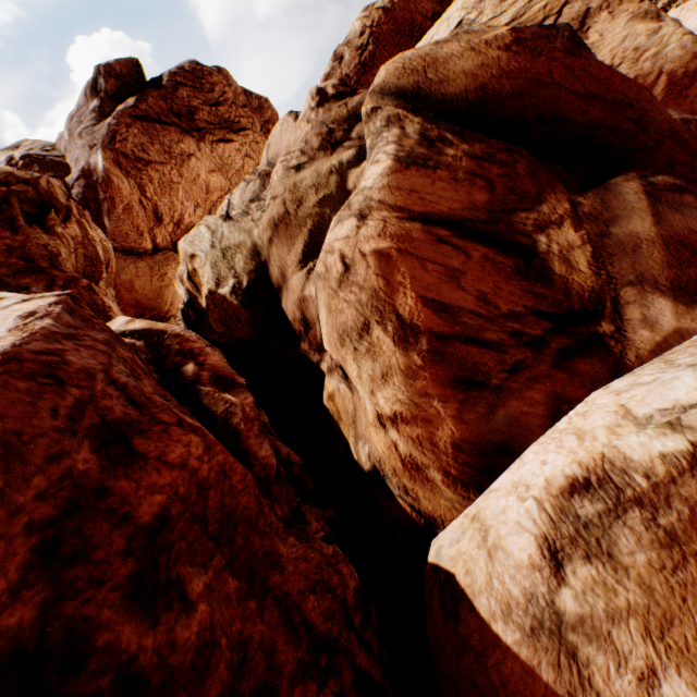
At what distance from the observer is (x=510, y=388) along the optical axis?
5.08 m

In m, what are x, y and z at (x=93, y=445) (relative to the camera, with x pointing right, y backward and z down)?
(-1.78, -2.42, 0.68)

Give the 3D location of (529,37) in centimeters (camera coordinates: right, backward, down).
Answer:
(361, -694, -619)

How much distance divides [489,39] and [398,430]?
8.04 m

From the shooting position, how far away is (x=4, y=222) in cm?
824

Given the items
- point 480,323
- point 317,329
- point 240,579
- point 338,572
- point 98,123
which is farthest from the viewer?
point 98,123

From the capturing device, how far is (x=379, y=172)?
6426 mm

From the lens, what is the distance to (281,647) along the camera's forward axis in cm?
325

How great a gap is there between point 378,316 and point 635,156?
6224mm

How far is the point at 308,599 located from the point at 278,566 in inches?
19.1

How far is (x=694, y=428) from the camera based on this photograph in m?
2.55

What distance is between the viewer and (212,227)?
10695 millimetres

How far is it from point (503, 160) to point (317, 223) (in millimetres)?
4100

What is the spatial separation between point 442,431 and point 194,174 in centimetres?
2869

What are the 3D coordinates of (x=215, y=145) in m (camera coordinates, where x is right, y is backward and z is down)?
(-10.55, -27.56, -16.06)

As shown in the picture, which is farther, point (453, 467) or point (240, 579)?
point (453, 467)

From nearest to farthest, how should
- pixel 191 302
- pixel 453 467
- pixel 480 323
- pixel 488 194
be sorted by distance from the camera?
pixel 453 467
pixel 480 323
pixel 488 194
pixel 191 302

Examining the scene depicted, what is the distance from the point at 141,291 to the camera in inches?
979

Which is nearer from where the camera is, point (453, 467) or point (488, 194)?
point (453, 467)

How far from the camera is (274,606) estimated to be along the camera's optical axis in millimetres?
3502

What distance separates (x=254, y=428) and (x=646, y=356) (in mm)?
5934

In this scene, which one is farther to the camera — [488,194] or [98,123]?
[98,123]

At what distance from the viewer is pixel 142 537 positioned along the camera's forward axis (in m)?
2.42
